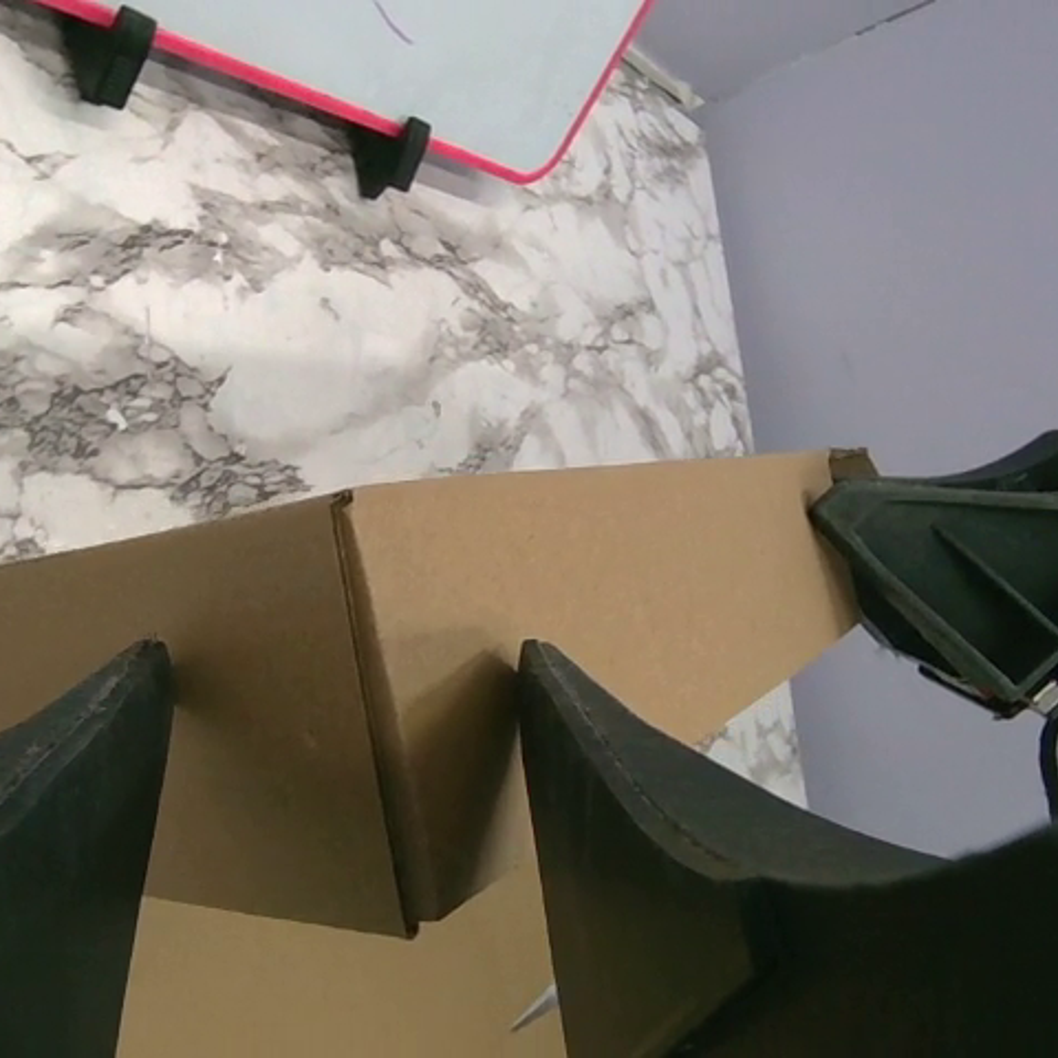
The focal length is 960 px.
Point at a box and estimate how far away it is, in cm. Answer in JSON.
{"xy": [344, 607], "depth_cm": 12.5}
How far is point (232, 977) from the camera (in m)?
0.321
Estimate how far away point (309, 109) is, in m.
0.423
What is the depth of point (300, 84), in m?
0.373
